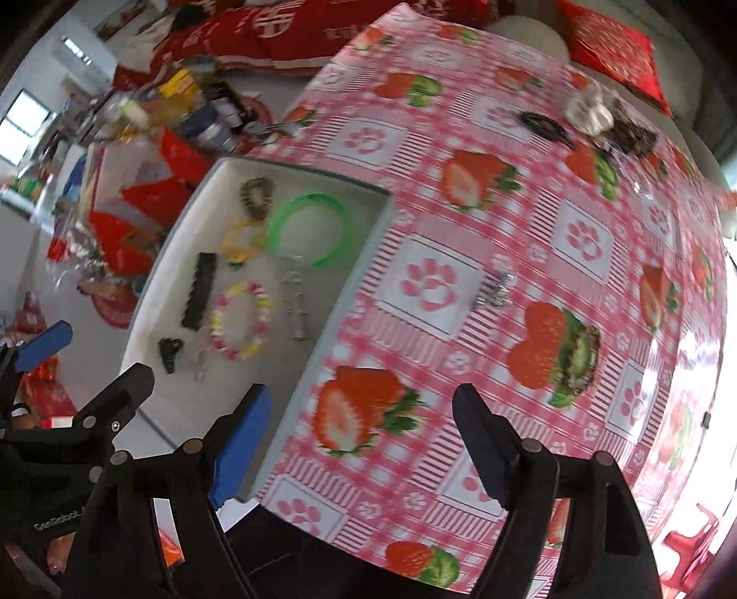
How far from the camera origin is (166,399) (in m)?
0.241

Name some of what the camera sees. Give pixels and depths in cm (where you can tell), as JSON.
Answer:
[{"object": "silvery scrunchie", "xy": [590, 111]}, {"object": "brown beaded bracelet", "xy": [585, 355]}, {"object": "pink strawberry-print cloth", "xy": [461, 221], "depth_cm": 23.1}]

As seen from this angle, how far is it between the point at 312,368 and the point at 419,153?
23.0 centimetres

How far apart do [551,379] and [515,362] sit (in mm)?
39

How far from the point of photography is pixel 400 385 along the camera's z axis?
216 mm

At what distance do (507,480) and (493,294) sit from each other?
177 mm

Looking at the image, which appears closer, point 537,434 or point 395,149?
point 537,434

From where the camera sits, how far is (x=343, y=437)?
0.217 m

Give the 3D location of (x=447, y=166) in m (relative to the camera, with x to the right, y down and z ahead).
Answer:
(0.085, -0.147, 0.243)

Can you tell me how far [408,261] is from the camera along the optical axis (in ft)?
0.763

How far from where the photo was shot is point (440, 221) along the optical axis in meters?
0.235

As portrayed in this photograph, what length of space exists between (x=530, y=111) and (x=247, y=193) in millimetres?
359

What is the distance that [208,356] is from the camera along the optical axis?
238 millimetres

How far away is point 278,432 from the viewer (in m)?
0.189

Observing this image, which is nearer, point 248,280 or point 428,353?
point 428,353

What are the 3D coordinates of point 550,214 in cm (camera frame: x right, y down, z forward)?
(18.4, -9.7, 21.8)

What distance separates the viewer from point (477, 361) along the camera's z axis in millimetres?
210

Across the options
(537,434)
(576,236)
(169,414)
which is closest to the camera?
(537,434)
